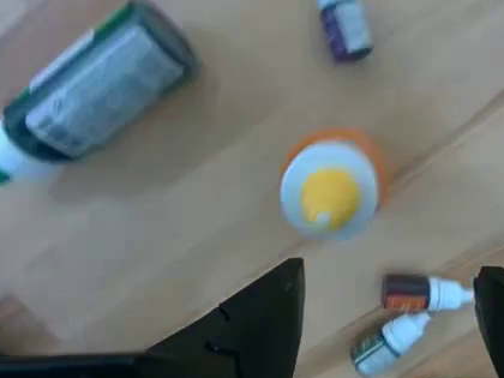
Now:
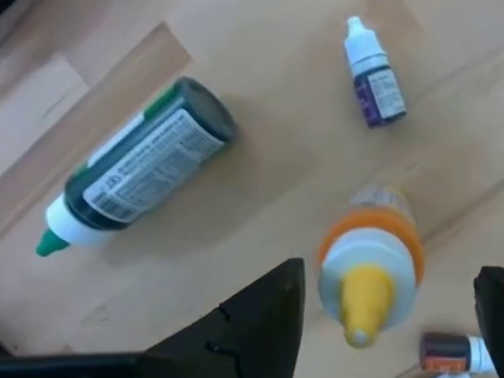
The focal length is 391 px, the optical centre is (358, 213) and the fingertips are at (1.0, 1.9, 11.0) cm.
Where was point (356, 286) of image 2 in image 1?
[319, 189]
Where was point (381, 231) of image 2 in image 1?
[349, 142]
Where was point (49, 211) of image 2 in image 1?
out of view
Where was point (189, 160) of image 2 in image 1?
[145, 87]
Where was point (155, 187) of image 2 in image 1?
[107, 117]
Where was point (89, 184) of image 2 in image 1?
[31, 109]
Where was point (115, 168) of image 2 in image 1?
[61, 92]
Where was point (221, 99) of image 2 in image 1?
[180, 28]
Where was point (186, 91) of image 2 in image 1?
[142, 13]
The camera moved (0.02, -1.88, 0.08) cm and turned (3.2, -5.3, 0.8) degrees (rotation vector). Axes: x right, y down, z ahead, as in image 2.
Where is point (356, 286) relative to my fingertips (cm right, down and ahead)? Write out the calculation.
Match in image 1: (319, 189)
Lens distortion: small
Corrected for the turn = (319, 189) rotated by (-3.2, 5.3, -0.8) degrees = (355, 211)
Shift in y = 211 - 286 = -75 px
Pixels from centre = 211 - 213 = -2 px
Depth = (focal length · move down - pixels from centre · move ahead) / shift = (391 · (-1.88) - (-2) · 0.08) / (-75) = (-735.08 - (-0.16)) / (-75) = -734.92 / (-75) = 9.8 cm
Right of the camera = (x - centre x) · depth / focal length = (356 - 358) · 9.8 / 391 = -0.1 cm
Down from the camera = (y - centre y) · depth / focal length = (286 - 213) · 9.8 / 391 = 1.8 cm
From the fingertips = (right, down, depth) - fingertips = (-0.1, 1.8, 9.8) - (1.0, 1.9, 11.0) = (-1.1, -0.1, -1.2) cm
Is that point where the fingertips would close? yes
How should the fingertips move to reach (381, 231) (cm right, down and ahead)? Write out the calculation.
Match in image 1: (349, 142)
Lens distortion: small
Corrected for the turn = (349, 142) rotated by (-3.2, 5.3, -0.8) degrees = (384, 164)
Shift in y = 164 - 231 = -67 px
Pixels from centre = 164 - 213 = -49 px
Depth = (focal length · move down - pixels from centre · move ahead) / shift = (391 · (-1.88) - (-49) · 0.08) / (-67) = (-735.08 - (-3.92)) / (-67) = -731.16 / (-67) = 10.9 cm
Right of the camera = (x - centre x) · depth / focal length = (381 - 358) · 10.9 / 391 = 0.6 cm
Down from the camera = (y - centre y) · depth / focal length = (231 - 213) · 10.9 / 391 = 0.5 cm
From the fingertips = (right, down, depth) - fingertips = (0.6, 0.5, 10.9) - (1.0, 1.9, 11.0) = (-0.4, -1.4, -0.1) cm
Is that point where the fingertips would close? maybe
